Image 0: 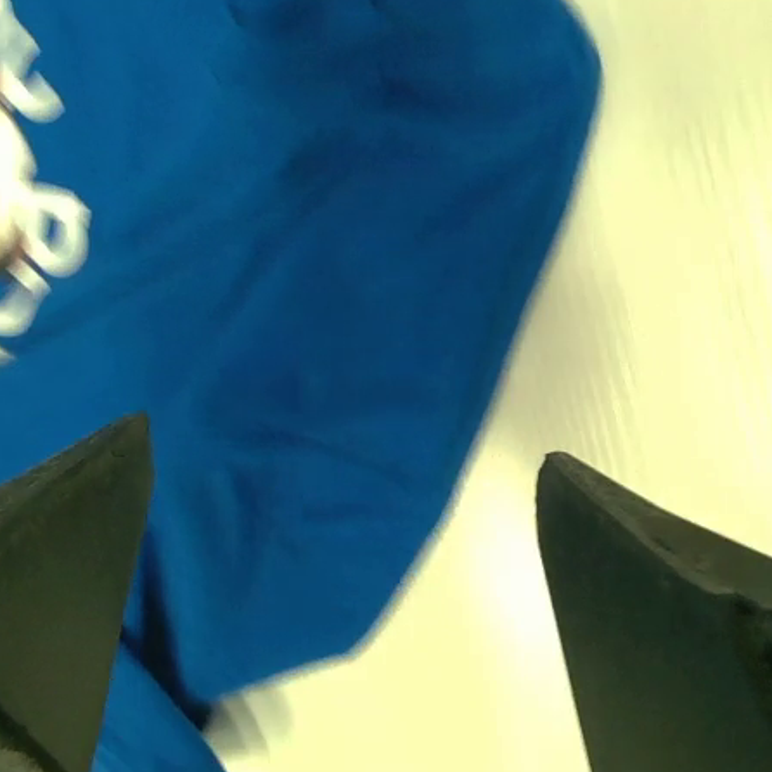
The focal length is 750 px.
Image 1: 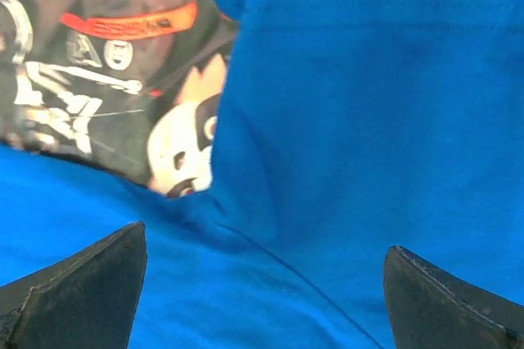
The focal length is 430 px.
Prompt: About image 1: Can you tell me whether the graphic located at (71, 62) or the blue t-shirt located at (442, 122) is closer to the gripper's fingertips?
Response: blue t-shirt

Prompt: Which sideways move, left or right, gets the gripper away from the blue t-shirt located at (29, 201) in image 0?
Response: right

